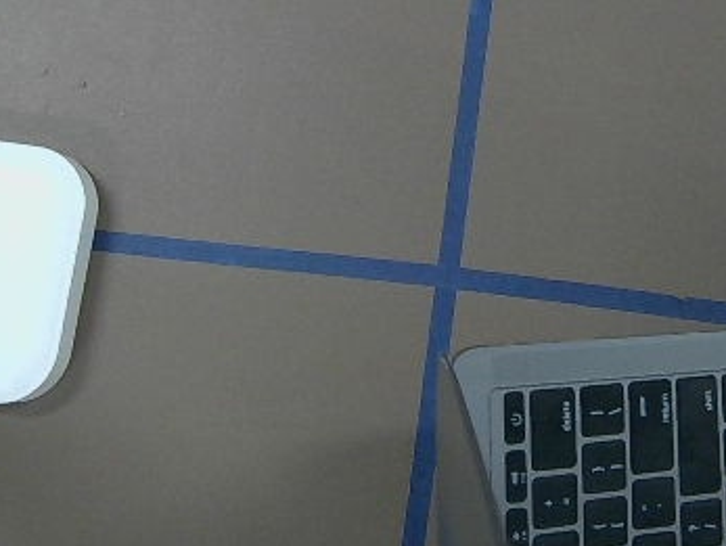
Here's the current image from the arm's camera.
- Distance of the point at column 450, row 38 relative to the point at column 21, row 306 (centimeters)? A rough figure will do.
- roughly 23 centimetres
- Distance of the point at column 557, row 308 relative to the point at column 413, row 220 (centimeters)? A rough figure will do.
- roughly 8 centimetres
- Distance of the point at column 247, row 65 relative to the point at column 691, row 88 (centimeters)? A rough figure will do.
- roughly 21 centimetres
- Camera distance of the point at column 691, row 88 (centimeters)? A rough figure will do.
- It's 43 centimetres away.
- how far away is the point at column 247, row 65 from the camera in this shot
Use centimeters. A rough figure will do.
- Approximately 46 centimetres.
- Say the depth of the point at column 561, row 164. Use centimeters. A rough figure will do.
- Roughly 44 centimetres from the viewpoint.
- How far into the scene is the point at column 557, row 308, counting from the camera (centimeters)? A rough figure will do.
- The depth is 43 centimetres.
